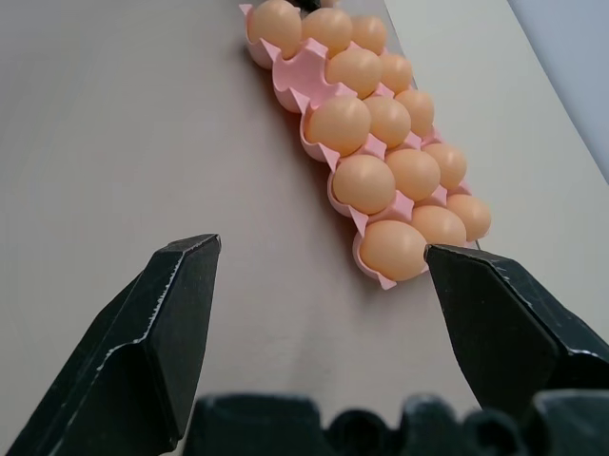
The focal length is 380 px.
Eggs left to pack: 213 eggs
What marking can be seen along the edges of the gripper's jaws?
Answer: The dark jaws have pale, worn-looking lines along some of their edges.
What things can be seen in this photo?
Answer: There are tan-orange eggs in a pink carton, the dark jaws of a gripper, and a small dark object at the top edge.
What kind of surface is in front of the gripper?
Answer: It is a plain, smooth, light grey surface.
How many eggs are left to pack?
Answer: There are 213 eggs left to pack.
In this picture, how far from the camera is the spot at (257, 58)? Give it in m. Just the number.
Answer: 0.284
